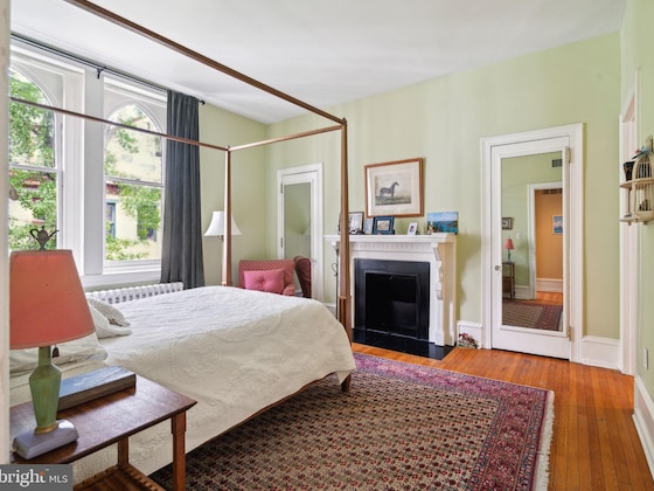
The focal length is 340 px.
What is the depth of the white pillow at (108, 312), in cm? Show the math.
Endpoints: (87, 298), (129, 324)
Actual size ≈ 26.0 cm
Size in the image = √((129 - 87)² + (324 - 298)²) = 49 px
Depth = focal length × actual size / size in the image = 340 × 26.0 / 49 = 180.4 cm
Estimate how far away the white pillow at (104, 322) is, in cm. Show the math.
Endpoints: (88, 305), (131, 332)
Actual size ≈ 24.7 cm
Size in the image = √((131 - 88)² + (332 - 305)²) = 51 px
Depth = focal length × actual size / size in the image = 340 × 24.7 / 51 = 164.7 cm
